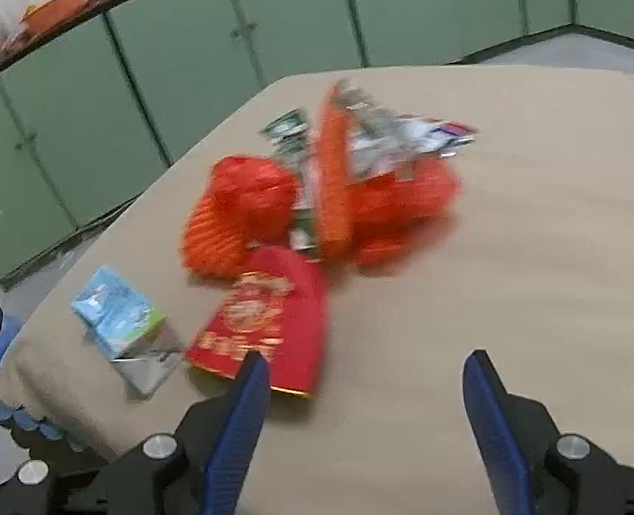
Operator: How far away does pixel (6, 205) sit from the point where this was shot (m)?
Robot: 1.403
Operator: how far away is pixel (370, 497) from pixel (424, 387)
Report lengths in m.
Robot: 0.067
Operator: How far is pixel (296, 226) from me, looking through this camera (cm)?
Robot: 30.1
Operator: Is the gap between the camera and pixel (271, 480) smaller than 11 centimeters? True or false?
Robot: false
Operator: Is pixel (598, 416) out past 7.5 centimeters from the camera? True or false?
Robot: true
